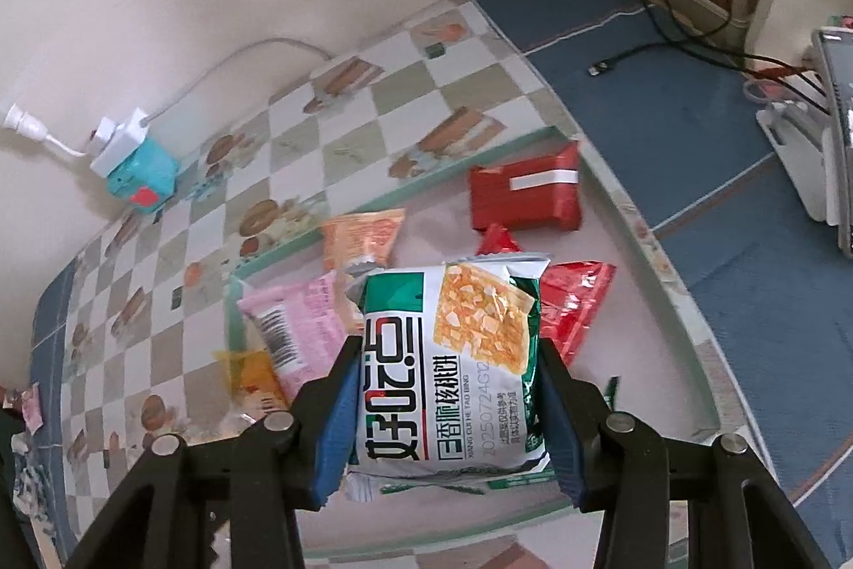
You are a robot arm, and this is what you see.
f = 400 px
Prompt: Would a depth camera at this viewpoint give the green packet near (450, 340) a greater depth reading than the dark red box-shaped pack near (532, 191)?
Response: no

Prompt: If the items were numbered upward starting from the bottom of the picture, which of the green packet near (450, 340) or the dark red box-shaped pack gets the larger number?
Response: the dark red box-shaped pack

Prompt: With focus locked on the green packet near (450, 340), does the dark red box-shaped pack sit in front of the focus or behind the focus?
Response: behind the focus

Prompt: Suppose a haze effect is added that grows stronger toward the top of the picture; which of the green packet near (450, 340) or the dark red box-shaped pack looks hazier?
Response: the dark red box-shaped pack

